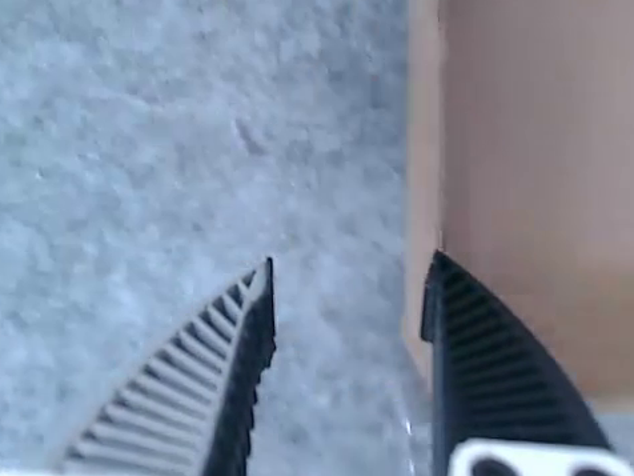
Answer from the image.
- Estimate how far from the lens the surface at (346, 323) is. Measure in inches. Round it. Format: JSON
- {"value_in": 8}
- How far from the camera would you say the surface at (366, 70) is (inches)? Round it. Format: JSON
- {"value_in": 8}
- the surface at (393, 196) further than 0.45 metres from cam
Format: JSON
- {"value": false}
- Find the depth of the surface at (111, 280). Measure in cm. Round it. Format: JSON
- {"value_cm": 19}
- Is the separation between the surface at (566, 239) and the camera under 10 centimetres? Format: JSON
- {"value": false}
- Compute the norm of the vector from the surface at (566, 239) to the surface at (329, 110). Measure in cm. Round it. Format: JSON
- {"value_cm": 9}
